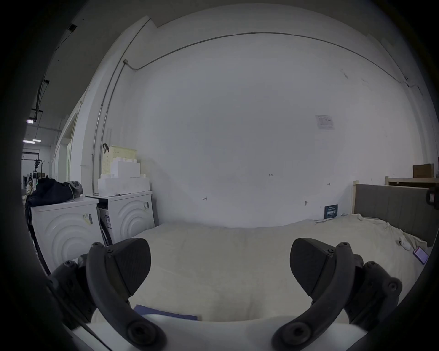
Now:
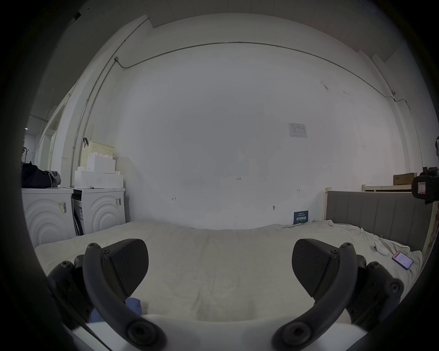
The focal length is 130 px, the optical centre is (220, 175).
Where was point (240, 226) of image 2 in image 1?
[273, 223]
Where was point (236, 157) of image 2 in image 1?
[267, 153]
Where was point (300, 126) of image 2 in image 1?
[326, 117]
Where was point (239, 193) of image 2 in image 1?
[272, 189]
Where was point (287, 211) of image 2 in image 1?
[318, 206]
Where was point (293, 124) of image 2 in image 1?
[320, 116]
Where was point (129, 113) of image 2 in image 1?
[147, 114]
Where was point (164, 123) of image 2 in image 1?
[187, 121]
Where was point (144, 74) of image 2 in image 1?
[157, 74]
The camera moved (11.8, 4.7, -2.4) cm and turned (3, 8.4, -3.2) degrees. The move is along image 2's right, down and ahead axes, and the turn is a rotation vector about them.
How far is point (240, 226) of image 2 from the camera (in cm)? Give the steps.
Same point in image 1: (273, 223)
Lens distortion: too large to triangulate
Depth ≈ 116.9 cm
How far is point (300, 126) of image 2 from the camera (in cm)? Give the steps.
Same point in image 1: (326, 117)
Lens distortion: too large to triangulate
Depth ≈ 118.4 cm
